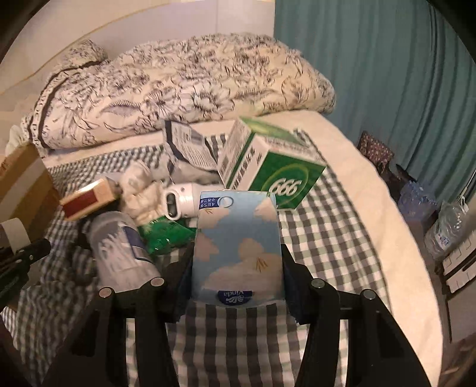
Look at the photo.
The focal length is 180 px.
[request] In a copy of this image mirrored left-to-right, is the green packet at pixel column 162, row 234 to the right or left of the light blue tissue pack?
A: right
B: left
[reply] A
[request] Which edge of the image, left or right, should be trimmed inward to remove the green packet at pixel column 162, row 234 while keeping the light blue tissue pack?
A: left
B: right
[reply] A
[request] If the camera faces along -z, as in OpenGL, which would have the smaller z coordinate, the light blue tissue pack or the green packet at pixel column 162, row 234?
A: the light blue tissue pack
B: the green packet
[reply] B
